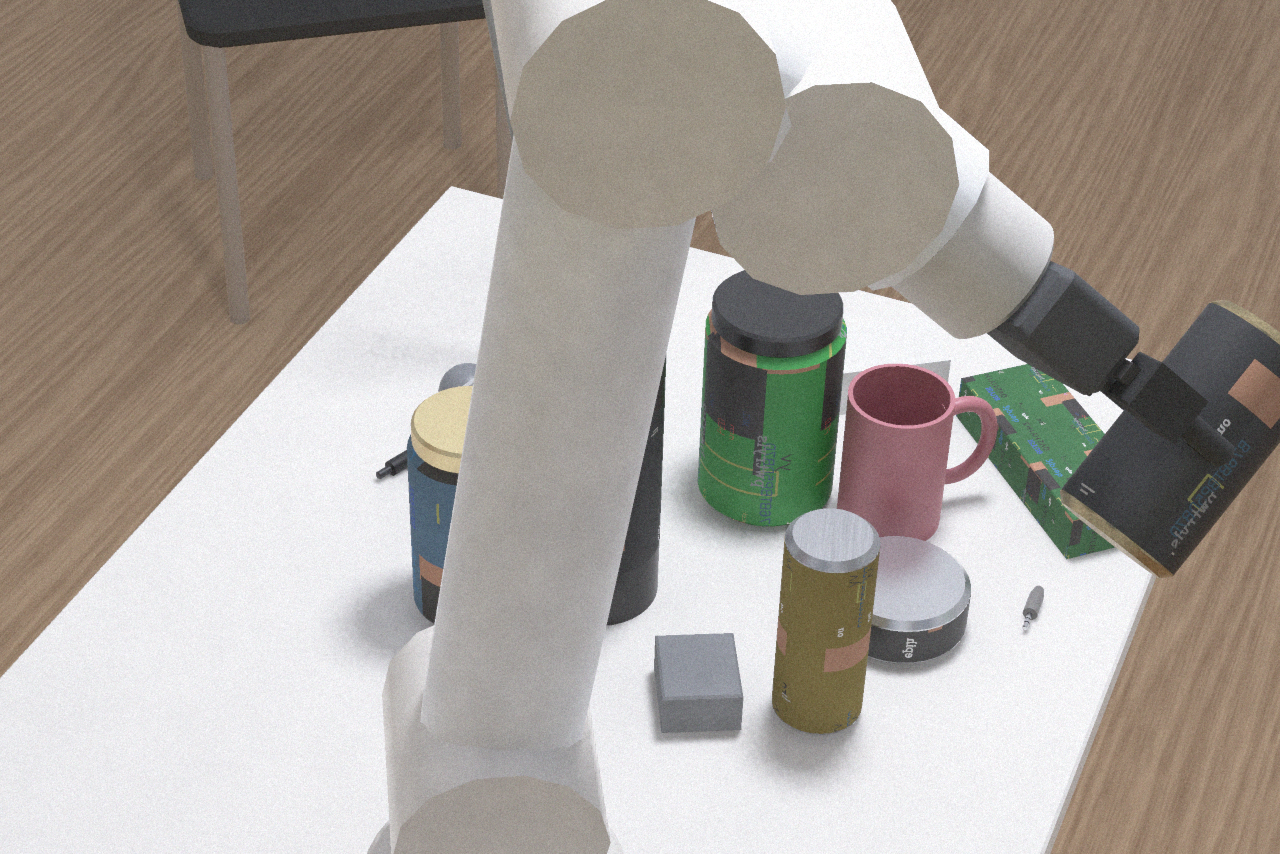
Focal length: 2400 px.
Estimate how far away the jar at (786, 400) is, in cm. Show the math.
Actual span ~ 8.5 cm
Opposite edges: (702, 393), (839, 406)
Span in pixels = sqrt((839 - 702)**2 + (406 - 393)**2) = 138 px
Distance = focal length * actual span / span in pixels = 2400 * 8.5 / 138 = 147.8 cm
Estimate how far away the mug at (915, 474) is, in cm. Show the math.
Actual span ~ 10.6 cm
Opposite edges: (910, 536), (926, 369)
Span in pixels = sqrt((926 - 910)**2 + (536 - 369)**2) = 168 px
Distance = focal length * actual span / span in pixels = 2400 * 10.6 / 168 = 151.4 cm
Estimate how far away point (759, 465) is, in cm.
149.7
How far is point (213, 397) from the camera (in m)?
3.171
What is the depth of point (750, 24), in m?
0.901
